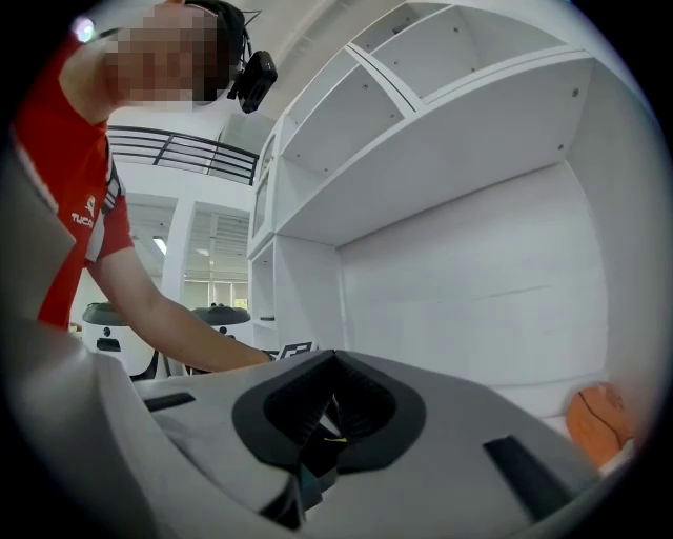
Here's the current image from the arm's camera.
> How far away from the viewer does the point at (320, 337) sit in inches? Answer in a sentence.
From the viewpoint of this photo, the point at (320, 337) is 17.0 in away.
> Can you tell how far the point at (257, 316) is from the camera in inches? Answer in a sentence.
The camera depth at the point at (257, 316) is 21.9 in.
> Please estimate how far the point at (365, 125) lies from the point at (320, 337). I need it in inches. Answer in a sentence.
The point at (320, 337) lies at a distance from the point at (365, 125) of about 25.5 in.
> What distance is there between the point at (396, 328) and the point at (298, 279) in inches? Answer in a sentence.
A straight line from the point at (396, 328) to the point at (298, 279) would be 11.7 in long.
